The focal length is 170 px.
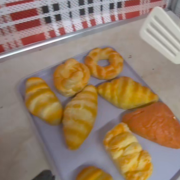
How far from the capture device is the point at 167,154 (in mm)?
348

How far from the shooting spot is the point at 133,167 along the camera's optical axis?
31.1cm

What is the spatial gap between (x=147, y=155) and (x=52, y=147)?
19.1cm

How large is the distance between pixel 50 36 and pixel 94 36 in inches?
5.60

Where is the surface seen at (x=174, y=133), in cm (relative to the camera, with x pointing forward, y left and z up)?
(33.6, -17.6, -8.6)

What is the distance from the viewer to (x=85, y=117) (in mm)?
371

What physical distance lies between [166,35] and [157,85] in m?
0.233

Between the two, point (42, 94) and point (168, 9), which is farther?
point (168, 9)

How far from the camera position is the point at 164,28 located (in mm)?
236

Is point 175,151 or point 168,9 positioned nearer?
point 175,151

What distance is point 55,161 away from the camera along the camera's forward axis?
1.219ft

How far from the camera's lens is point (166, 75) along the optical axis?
46.4cm

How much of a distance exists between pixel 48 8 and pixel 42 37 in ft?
0.297

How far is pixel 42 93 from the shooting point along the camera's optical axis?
1.359 feet

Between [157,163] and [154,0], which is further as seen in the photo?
[154,0]

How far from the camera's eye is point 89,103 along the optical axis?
38.5 cm

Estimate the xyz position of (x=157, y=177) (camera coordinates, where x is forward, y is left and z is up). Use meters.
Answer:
(0.328, -0.134, -0.163)
